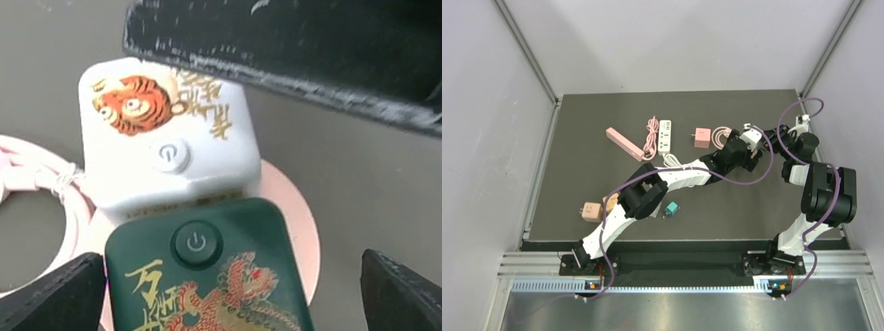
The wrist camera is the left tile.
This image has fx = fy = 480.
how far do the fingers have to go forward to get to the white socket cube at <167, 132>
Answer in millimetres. That'd be 38 millimetres.
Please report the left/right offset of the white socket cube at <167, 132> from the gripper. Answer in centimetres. Estimate: 2.2 centimetres left.
